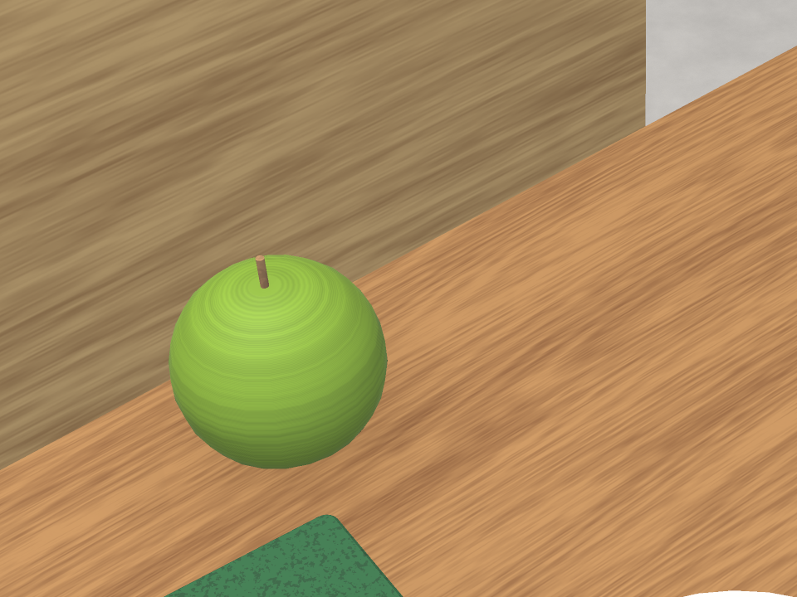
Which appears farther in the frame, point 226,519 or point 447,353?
point 447,353

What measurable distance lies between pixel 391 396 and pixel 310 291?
0.062 meters

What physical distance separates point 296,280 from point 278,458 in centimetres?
5.1

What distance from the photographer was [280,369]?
49.0 cm

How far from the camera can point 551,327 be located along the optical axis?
1.856 feet

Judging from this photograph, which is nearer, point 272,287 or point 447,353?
point 272,287

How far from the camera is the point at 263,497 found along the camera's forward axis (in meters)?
0.521

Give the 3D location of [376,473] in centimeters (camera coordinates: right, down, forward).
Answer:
(-0.6, 5.2, 52.4)

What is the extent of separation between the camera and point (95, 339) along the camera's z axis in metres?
0.939

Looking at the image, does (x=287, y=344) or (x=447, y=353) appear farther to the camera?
(x=447, y=353)

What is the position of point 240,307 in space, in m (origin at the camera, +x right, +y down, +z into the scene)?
(-0.044, 0.002, 0.498)

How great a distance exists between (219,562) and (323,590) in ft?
0.234

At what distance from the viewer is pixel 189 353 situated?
0.500 meters

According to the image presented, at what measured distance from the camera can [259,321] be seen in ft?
1.619

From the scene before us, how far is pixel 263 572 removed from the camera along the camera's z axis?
17.55 inches

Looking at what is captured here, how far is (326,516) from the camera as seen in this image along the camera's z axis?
0.458 meters

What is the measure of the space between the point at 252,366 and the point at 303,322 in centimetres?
1.9

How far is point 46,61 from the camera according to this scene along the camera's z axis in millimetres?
834

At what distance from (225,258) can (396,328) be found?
0.406 meters

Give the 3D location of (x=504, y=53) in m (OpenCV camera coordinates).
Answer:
(0.061, -0.140, 1.017)
